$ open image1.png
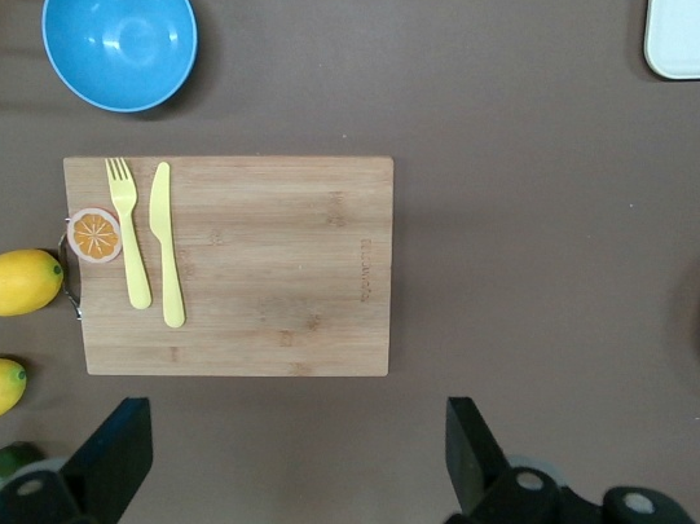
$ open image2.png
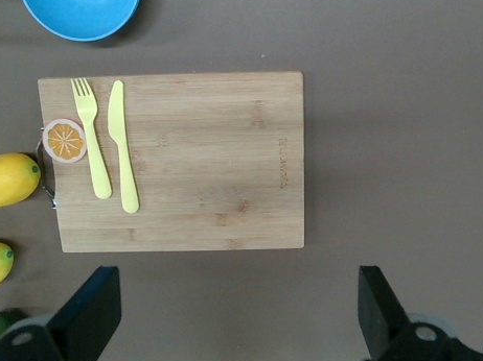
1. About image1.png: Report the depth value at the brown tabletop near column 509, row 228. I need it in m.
0.524 meters
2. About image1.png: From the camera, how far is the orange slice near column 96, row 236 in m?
0.508 meters
